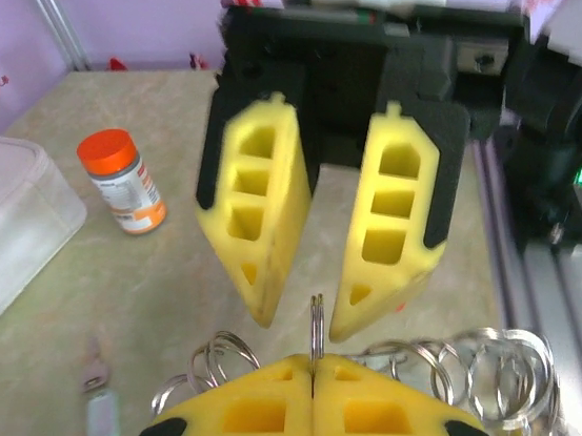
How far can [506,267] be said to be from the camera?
1.242 ft

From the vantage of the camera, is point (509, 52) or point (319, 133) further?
point (319, 133)

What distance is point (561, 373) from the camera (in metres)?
0.307

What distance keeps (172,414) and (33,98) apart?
2.778 ft

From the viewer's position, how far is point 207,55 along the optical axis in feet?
2.563

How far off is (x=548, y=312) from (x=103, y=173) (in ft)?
1.389

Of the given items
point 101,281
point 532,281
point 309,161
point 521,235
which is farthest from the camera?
point 101,281

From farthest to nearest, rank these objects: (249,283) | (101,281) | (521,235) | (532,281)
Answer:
(101,281), (521,235), (532,281), (249,283)

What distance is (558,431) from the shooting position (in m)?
0.280

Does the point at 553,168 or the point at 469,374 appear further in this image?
the point at 553,168

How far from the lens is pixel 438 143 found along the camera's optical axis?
0.356 feet

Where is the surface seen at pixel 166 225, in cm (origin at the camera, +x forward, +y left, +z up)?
(47.5, 14.1, -0.8)

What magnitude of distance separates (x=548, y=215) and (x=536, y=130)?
85 mm

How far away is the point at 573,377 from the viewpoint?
0.303 m

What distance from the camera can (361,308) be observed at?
4.33 inches

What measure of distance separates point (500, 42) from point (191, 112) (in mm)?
574

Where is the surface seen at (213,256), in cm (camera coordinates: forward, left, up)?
(43.3, 8.1, -4.0)

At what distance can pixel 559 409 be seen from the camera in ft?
0.934

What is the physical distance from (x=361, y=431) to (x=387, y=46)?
99 mm

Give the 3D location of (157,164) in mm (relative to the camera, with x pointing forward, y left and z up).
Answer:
(560, 178, 72)

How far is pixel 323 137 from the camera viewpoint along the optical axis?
0.160 metres

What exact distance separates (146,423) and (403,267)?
0.297 metres

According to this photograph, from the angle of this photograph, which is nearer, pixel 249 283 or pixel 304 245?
pixel 249 283
